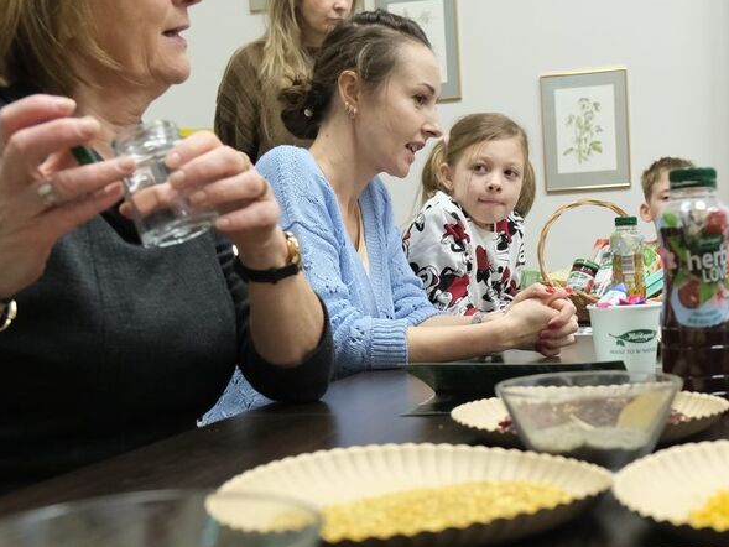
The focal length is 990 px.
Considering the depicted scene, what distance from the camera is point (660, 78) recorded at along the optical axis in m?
3.89

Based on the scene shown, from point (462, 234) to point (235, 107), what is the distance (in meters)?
0.74

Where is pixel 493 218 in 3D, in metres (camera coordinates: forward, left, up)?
(3.22, -0.42, 0.18)

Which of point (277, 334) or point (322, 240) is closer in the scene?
point (277, 334)

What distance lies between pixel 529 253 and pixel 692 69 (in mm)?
965

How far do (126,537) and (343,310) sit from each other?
1.42 metres

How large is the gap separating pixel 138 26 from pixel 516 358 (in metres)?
0.72

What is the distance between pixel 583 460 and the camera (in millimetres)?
734

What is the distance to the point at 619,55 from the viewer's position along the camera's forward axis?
393 centimetres

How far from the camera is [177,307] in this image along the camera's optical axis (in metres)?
1.27

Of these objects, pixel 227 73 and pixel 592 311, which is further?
pixel 227 73

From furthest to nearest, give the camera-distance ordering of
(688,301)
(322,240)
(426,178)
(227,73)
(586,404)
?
(426,178) > (227,73) > (322,240) > (688,301) > (586,404)

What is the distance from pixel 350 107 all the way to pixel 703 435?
5.04 ft

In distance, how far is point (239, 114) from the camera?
2.89 metres

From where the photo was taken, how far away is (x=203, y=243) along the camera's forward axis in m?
1.40

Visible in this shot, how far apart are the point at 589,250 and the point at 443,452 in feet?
11.1

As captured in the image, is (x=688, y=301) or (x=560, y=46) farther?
(x=560, y=46)

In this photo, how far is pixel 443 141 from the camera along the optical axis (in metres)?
3.48

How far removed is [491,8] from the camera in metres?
4.08

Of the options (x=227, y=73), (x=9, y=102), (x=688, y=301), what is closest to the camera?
(x=688, y=301)

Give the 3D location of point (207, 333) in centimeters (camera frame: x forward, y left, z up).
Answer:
(130, 20, -8)

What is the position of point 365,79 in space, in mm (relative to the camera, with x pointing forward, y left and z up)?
(2261, -9, 429)

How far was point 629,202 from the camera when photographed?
3975mm
